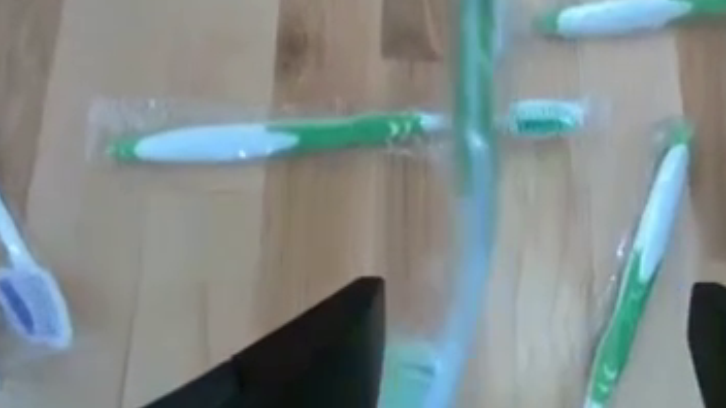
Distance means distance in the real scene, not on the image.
<question>how far between the point at 607,130 and the point at 650,83</question>
<answer>about 0.031 m</answer>
<question>From this vantage point, how far off is the point at 52,31?</question>
<answer>about 0.294 m</answer>
<question>Let me know the depth of the point at 650,83.</question>
<answer>about 0.275 m</answer>
<question>The point at 607,130 — depth?</question>
<answer>about 0.271 m</answer>
<question>So how far away from us is the point at 265,353 in this picture?</question>
<answer>about 0.081 m</answer>
